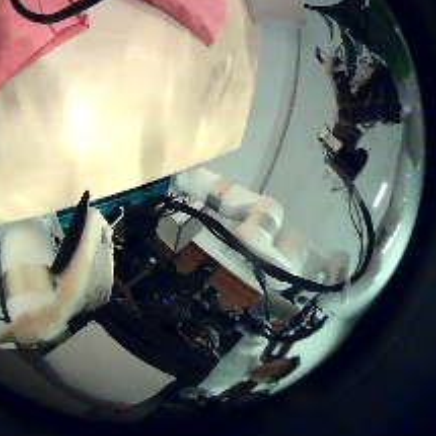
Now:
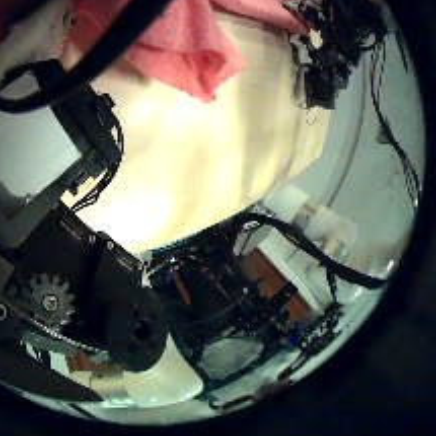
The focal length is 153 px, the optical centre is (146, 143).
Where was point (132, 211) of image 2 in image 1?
[24, 159]
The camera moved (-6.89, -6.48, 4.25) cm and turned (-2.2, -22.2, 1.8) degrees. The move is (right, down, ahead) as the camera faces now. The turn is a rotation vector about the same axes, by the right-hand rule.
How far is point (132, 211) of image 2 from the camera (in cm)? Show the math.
Match in image 1: (24, 159)
Lens distortion: too large to triangulate
Estimated depth ≈ 17.6 cm
